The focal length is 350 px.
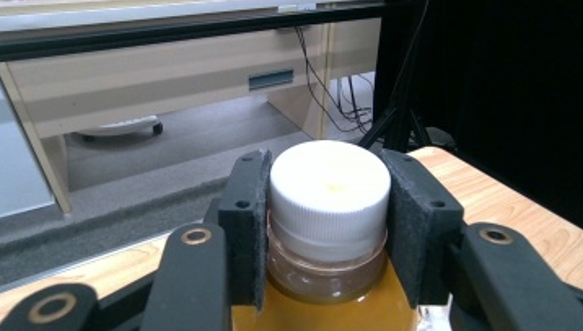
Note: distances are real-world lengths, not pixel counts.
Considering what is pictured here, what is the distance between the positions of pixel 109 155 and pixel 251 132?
2.283ft

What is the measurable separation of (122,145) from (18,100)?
66.9 centimetres

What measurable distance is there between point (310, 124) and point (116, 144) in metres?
0.981

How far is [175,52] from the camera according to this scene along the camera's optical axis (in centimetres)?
125.8

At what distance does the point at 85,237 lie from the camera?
49.08 inches

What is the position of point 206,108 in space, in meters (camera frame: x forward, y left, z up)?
(2.096, 0.510, 0.340)

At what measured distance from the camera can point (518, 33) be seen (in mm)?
1220

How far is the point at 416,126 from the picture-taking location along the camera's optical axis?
150.4cm

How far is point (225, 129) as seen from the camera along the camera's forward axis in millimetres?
1894

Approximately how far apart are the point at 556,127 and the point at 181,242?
57.97 inches

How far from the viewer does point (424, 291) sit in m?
0.074

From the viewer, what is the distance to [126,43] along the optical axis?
0.855 meters

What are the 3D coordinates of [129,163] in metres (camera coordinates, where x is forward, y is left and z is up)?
(1.613, 0.746, 0.008)

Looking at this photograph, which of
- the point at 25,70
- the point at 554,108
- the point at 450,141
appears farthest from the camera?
the point at 450,141

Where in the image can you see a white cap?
(329, 183)

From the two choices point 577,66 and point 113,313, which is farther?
point 577,66

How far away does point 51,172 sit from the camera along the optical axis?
48.67 inches

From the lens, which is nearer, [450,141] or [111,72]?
[111,72]
